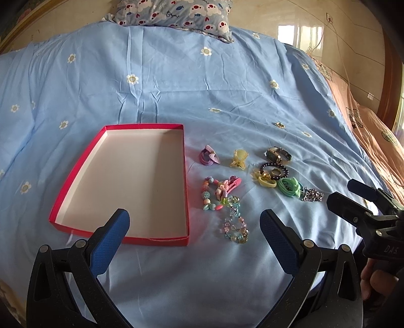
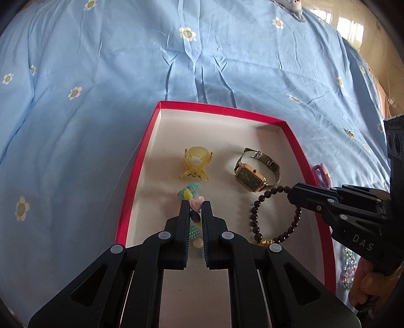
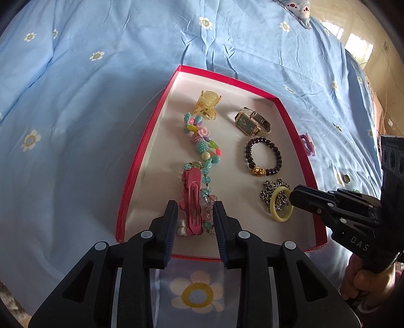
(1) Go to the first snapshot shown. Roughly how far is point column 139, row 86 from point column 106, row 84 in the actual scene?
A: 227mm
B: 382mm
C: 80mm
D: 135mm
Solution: D
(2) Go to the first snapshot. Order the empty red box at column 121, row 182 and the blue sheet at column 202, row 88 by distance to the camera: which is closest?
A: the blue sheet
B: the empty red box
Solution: B
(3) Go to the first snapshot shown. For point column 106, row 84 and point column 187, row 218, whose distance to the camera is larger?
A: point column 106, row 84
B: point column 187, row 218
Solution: A
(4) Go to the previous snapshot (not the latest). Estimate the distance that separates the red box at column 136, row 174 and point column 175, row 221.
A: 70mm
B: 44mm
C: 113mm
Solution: A
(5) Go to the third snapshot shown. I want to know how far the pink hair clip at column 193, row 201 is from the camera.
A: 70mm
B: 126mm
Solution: B
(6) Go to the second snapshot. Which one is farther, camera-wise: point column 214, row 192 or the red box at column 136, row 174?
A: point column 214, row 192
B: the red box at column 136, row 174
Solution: A
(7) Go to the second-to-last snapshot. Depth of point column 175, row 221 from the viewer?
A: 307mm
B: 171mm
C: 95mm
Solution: C
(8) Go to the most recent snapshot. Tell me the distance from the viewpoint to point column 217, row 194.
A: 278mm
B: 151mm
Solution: B
